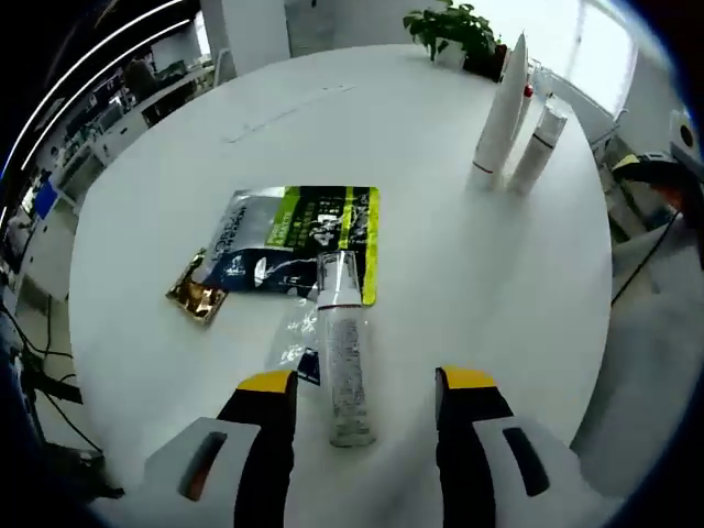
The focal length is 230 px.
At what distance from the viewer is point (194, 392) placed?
13.1cm

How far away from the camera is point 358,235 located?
0.196 meters

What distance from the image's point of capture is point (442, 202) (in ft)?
0.715

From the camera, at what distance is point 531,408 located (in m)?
0.118

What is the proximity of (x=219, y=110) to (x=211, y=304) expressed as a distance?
507 millimetres

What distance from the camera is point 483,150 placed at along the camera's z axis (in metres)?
0.185

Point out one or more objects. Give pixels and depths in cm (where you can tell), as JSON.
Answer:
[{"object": "potted plant", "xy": [457, 28]}, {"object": "white cap", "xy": [338, 273], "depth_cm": 15.3}, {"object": "red-collared pump bottle", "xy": [531, 86]}, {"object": "white table", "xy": [473, 286], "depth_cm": 17.3}, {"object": "gold packet", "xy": [195, 295], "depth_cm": 16.8}, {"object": "clear wrapper", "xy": [288, 330]}]

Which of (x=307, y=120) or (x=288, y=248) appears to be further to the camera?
(x=307, y=120)

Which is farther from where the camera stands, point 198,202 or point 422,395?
point 198,202

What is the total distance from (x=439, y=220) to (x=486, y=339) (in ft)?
0.377

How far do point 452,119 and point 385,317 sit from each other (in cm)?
35.9

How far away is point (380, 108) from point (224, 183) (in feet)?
0.907

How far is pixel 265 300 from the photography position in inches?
6.69

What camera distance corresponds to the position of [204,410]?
12.4 centimetres

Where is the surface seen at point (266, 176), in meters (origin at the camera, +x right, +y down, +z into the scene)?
(-0.105, -0.101, 0.244)

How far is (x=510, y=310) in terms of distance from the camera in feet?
0.529

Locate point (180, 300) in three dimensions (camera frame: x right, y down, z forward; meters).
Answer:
(-0.159, 0.034, 0.164)

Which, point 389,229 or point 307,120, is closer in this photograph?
point 389,229
